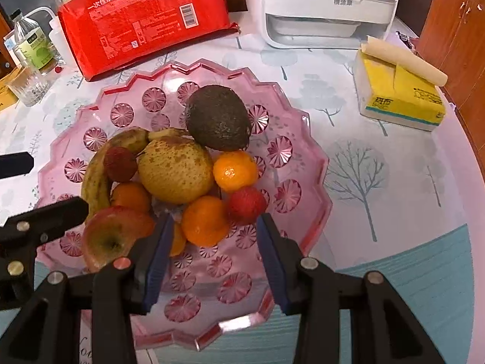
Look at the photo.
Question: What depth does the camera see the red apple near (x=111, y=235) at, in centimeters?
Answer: 14 cm

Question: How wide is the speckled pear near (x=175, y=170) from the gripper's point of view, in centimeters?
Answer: 7 cm

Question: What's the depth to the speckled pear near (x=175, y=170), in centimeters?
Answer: 19 cm

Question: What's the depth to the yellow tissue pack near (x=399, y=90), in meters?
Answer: 0.21 m

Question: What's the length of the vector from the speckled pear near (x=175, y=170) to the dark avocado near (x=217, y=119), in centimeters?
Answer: 5 cm

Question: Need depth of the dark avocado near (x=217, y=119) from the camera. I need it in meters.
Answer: 0.18 m

